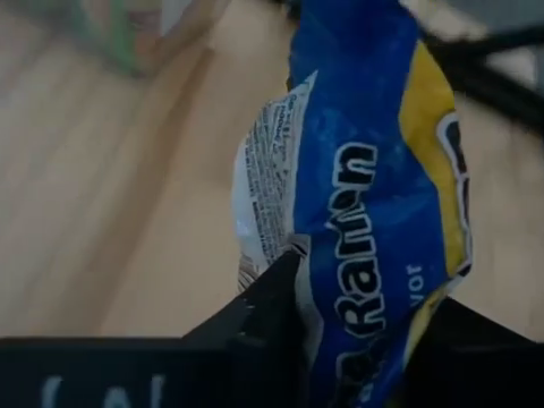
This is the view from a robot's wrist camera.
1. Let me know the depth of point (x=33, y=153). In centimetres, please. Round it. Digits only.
29
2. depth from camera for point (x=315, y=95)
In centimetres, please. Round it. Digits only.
8
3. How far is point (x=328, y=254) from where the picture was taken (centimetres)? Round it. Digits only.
7
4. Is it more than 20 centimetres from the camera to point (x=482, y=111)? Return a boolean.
true
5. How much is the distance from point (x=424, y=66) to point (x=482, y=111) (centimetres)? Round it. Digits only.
50
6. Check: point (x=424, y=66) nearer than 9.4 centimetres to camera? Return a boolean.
true
